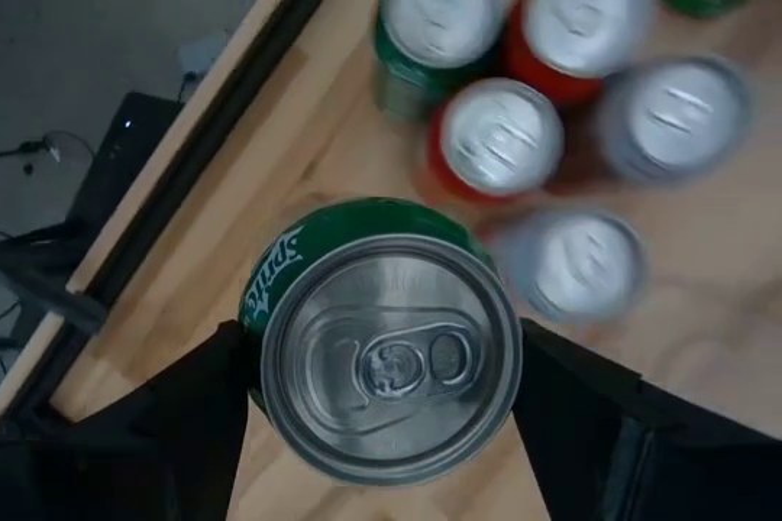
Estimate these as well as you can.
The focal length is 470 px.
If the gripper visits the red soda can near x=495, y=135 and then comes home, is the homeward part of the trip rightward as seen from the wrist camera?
no
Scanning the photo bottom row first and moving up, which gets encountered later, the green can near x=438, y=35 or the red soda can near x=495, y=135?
the green can
